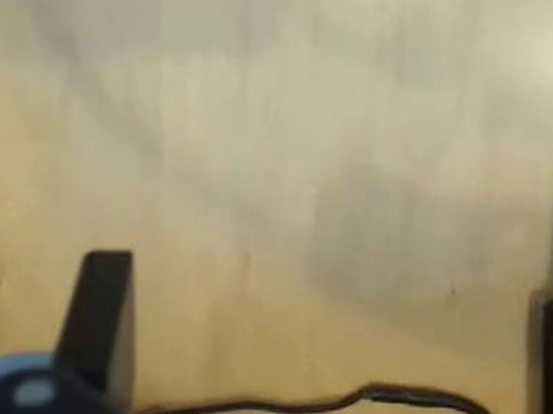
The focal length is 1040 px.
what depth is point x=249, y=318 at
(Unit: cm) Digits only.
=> 32.6
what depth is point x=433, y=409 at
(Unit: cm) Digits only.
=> 33.8
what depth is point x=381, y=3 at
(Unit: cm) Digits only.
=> 29.6
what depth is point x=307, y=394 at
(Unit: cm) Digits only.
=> 33.6
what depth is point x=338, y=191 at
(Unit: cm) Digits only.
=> 31.3
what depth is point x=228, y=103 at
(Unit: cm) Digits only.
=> 30.4
